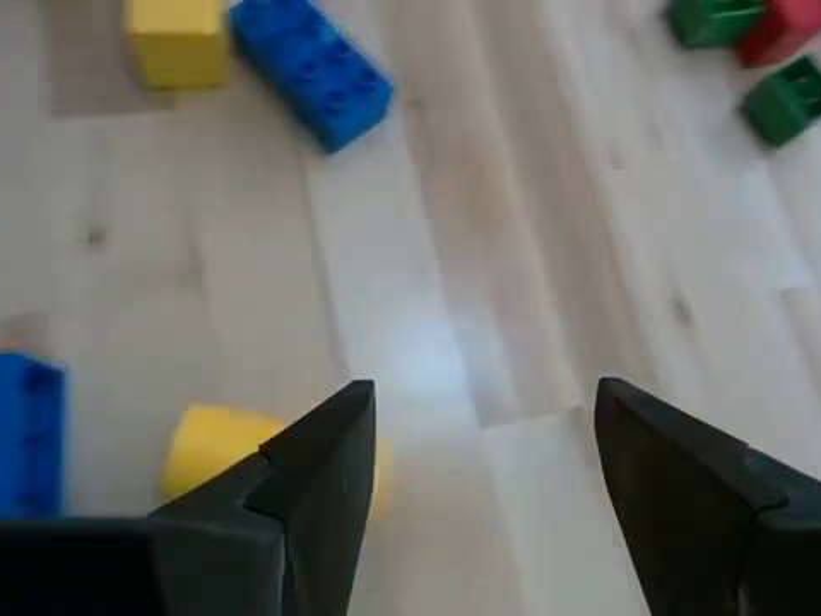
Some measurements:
(1) As a diptych made by cutting this image in two, which panel omits the green block at (x=794, y=96), left or right? Return JSON.
Solution: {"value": "left"}
(2) If I tell a helper to swap the blue block at (x=312, y=65) with the red block at (x=775, y=26), in which direction would they carry the blue block at (x=312, y=65) across the image, left or right? Return JSON.
Solution: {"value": "right"}
(3) Wiping the photo from its left edge toward its right edge, which gets reached sooner, the blue block at (x=312, y=65) or the red block at (x=775, y=26)? Return JSON.
Solution: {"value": "the blue block"}
(4) To lose sight of the green block at (x=794, y=96) as quickly as possible by panning, which way should the camera go, right or left? Return JSON.
Solution: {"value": "left"}
